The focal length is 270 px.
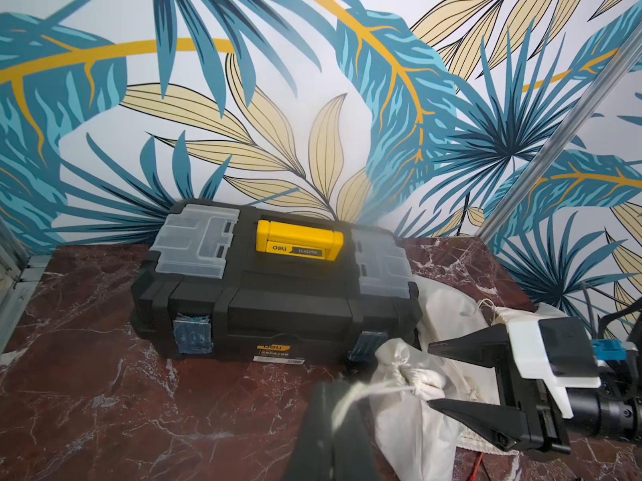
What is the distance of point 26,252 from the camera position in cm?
52.5

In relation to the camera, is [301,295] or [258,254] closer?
[301,295]

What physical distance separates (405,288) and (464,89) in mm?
428

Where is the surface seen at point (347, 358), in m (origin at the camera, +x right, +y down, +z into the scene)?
(0.044, 0.181, 0.442)

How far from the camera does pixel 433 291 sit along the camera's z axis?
0.587 meters

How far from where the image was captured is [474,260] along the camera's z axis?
2.685 feet

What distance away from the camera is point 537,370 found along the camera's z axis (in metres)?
0.188

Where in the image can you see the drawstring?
(366, 391)

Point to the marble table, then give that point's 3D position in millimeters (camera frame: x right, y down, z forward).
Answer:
(69, 395), at (-352, 204, 390)

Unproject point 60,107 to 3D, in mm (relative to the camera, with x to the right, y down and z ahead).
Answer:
(-369, -177, 394)

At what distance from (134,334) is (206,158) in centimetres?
30.8

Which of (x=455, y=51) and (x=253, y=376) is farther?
(x=455, y=51)

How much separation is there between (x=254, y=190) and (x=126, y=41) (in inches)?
11.07

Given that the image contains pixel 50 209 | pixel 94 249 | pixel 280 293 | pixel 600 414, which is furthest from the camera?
pixel 94 249

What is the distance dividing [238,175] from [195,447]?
1.384 ft

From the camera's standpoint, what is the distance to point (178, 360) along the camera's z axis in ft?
1.470

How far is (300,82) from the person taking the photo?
46.0cm

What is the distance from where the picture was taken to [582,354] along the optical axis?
0.173 metres

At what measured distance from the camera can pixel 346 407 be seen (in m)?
0.079
